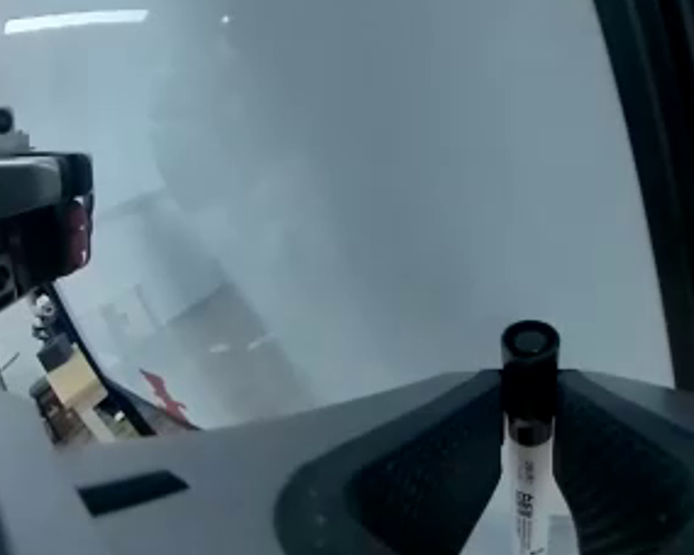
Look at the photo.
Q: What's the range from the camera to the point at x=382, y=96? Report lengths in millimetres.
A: about 133 millimetres
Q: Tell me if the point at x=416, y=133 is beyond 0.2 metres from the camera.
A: no
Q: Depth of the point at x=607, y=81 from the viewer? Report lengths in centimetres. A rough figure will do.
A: about 8 centimetres
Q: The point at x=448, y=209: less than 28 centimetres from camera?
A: yes
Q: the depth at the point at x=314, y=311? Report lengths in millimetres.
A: about 228 millimetres
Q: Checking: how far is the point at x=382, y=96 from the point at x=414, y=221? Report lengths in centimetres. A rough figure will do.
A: about 5 centimetres
